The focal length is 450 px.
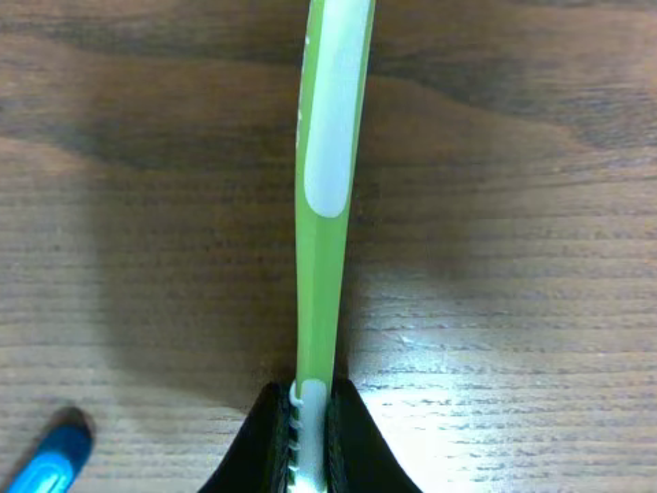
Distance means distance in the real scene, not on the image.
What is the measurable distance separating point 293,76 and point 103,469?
96 mm

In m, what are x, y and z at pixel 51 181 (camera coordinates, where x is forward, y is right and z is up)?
(0.081, -0.053, 0.012)

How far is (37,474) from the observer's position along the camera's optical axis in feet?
0.283

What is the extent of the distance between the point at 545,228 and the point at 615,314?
25 millimetres

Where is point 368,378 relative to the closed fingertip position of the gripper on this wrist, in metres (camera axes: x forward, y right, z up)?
(0.001, 0.016, 0.006)

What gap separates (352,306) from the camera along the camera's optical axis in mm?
91

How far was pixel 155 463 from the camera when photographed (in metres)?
0.099

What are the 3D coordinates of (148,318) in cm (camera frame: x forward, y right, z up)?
(8.9, -3.7, -1.5)

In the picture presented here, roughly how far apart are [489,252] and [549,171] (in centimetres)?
1.8

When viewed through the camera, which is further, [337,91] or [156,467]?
[156,467]

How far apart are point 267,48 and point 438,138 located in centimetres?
3.5

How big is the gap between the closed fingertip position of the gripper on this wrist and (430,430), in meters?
0.031

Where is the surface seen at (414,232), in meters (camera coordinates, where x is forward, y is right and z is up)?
(0.088, 0.016, 0.003)

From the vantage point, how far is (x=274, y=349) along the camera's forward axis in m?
0.093

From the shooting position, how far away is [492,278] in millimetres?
91

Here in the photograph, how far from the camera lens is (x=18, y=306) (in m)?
0.087

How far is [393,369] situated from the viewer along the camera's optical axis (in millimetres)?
95

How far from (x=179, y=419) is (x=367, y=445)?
52mm

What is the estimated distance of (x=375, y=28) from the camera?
77 mm

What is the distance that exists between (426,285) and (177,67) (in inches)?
2.45

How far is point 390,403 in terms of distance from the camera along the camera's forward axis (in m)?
0.097

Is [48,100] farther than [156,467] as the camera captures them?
No

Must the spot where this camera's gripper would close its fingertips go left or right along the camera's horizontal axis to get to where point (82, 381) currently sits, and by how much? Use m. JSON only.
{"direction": "left", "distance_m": 0.046}
